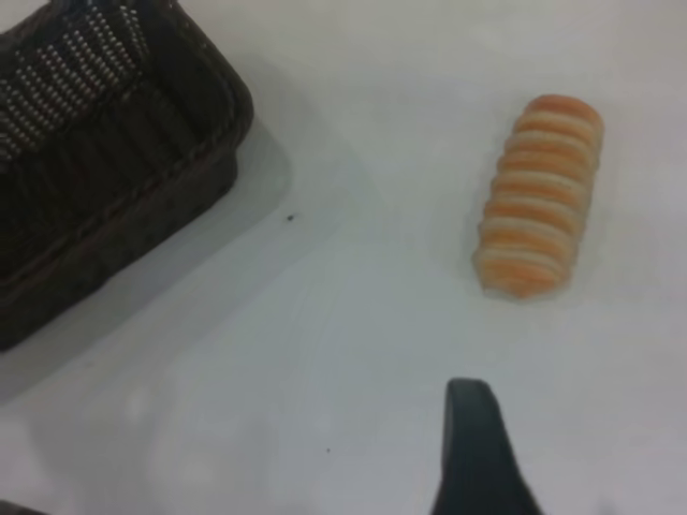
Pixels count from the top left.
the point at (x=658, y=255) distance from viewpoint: 43 centimetres.
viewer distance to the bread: 42 centimetres.
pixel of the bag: Not in this picture.
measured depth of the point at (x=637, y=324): 42 centimetres.
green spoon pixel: Not visible.
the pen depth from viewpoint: Not in frame.
